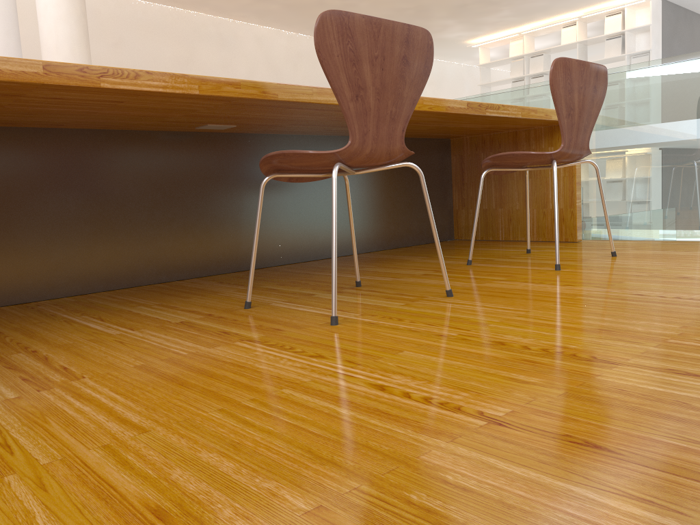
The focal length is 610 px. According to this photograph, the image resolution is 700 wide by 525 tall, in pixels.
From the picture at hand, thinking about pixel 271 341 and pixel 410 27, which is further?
pixel 410 27

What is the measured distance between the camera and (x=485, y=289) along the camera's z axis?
171cm

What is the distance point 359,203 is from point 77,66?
170 centimetres

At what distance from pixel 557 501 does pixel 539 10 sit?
9.38m

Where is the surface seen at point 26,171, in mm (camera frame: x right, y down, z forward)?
(-1030, -291, 1930)

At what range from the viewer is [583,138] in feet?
7.00

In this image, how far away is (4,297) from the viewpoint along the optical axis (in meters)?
1.90

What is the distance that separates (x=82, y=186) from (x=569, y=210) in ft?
6.91

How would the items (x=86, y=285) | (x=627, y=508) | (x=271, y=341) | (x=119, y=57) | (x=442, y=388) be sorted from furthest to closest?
1. (x=119, y=57)
2. (x=86, y=285)
3. (x=271, y=341)
4. (x=442, y=388)
5. (x=627, y=508)

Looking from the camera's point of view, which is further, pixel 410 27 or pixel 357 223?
pixel 357 223

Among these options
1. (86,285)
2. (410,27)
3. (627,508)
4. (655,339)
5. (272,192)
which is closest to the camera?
(627,508)

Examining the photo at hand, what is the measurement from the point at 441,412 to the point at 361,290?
1045mm

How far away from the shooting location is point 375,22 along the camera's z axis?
1387mm

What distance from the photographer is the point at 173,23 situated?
8.06 metres

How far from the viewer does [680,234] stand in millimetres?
2654

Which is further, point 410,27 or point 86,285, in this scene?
point 86,285

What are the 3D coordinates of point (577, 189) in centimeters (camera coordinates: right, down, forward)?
(107, -34, 284)

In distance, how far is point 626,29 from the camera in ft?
27.8

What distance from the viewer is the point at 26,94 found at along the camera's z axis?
140 centimetres

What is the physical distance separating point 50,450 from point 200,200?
168cm

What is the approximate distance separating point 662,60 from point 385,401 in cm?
781

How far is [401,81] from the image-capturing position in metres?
1.48

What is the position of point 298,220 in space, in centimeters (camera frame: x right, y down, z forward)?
(-23, -18, 266)
